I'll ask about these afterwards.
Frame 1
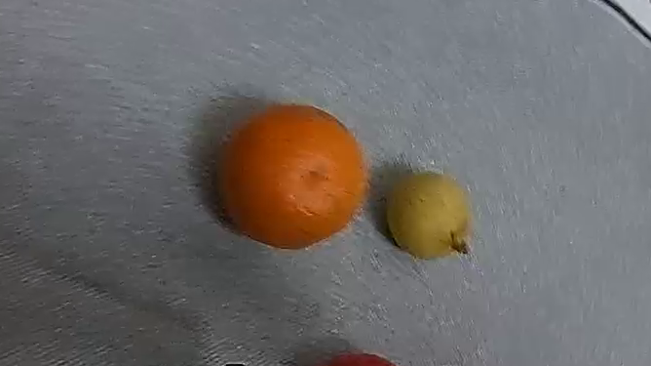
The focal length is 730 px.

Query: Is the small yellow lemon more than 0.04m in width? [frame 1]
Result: No.
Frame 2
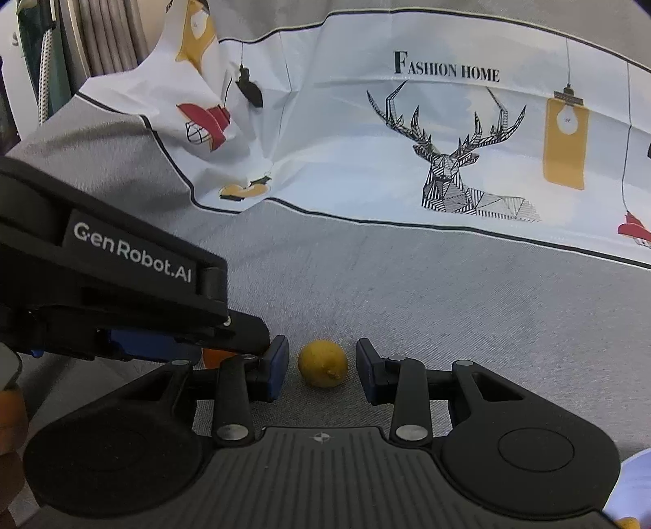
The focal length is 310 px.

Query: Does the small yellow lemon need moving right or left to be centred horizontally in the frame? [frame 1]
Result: Left.
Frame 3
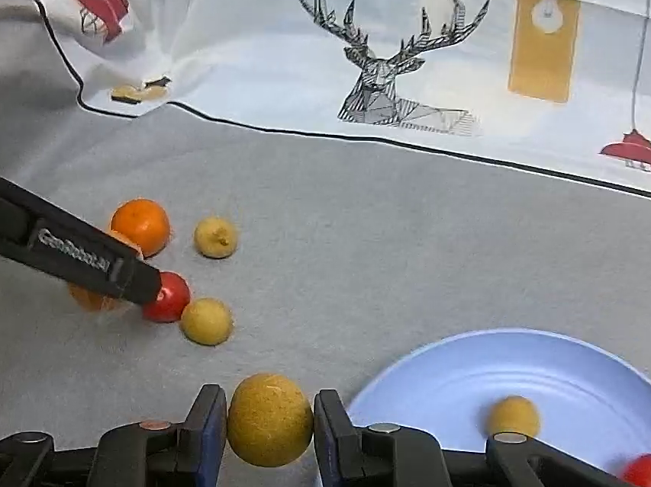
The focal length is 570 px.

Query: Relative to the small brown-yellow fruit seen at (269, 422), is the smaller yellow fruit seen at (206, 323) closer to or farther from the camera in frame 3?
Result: Farther.
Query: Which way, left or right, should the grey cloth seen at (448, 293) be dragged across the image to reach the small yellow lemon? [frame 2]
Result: Left.
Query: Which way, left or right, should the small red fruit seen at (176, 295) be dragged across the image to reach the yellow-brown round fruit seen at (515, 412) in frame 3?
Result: Right.
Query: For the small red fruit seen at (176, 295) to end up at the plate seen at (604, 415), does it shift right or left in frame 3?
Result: Right.
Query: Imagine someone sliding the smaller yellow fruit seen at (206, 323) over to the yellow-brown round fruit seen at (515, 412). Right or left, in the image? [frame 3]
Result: Right.
